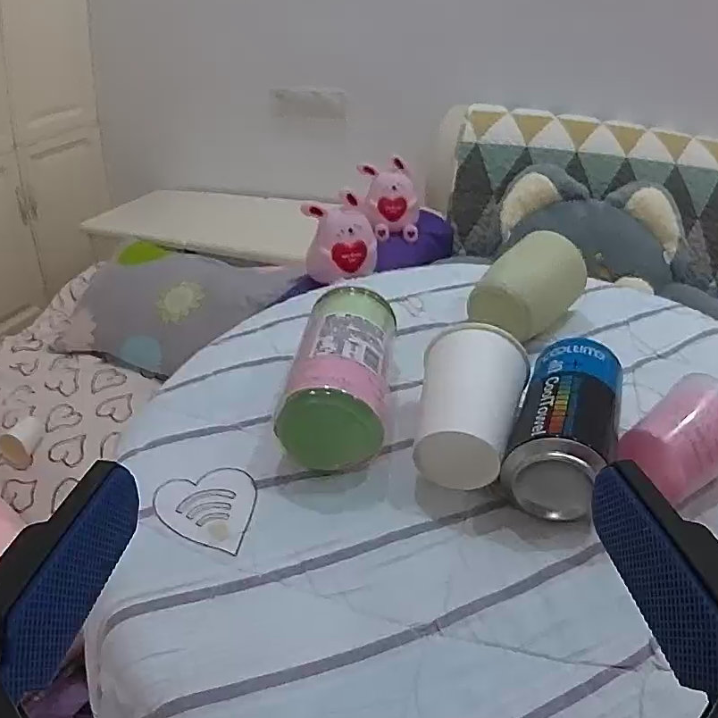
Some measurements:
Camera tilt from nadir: 56°
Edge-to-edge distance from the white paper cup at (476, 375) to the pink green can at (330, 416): 0.019 m
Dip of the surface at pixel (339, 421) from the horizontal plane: 87°
